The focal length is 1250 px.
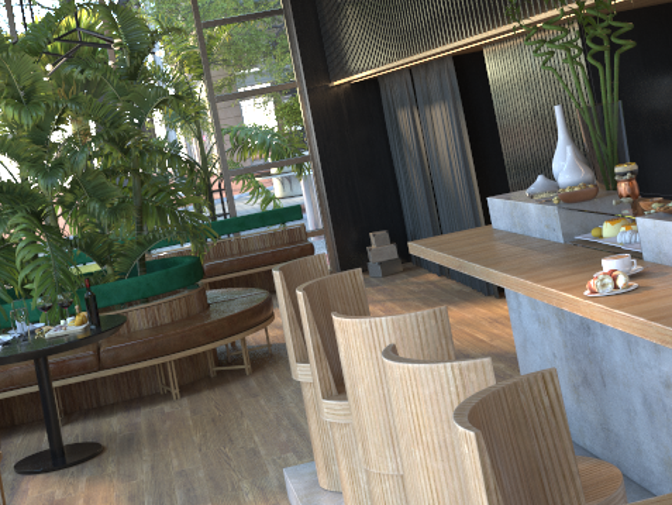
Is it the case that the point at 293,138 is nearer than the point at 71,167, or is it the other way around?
the point at 71,167

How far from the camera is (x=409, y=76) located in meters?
11.8

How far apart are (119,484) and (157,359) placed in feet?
6.11

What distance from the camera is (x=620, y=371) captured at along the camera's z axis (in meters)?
4.86

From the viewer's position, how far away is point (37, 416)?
9.08m

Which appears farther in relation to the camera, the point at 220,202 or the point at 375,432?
the point at 220,202

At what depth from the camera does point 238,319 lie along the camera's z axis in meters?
9.09

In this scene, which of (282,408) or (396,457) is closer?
(396,457)

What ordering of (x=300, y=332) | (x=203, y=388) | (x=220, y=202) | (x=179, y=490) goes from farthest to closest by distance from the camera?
(x=220, y=202) > (x=203, y=388) > (x=179, y=490) > (x=300, y=332)

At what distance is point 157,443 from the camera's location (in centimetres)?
770

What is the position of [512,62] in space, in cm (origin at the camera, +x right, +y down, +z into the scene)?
(126, -135, 883)

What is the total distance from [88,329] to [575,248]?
361 cm

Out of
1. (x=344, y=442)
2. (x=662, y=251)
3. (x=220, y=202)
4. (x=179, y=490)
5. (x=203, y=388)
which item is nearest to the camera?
(x=662, y=251)

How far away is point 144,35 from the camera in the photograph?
9.77 metres

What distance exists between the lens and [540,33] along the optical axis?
8125mm

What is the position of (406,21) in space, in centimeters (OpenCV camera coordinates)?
(54, -176, 949)

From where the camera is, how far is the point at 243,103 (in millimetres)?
13476

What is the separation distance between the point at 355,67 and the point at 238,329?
12.2 ft

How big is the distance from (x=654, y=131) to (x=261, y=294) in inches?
139

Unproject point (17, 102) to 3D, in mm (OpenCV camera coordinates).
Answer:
(-2356, -1105, 9169)

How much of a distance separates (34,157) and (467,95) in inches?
141

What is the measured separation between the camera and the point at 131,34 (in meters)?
9.74

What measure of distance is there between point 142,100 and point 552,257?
213 inches
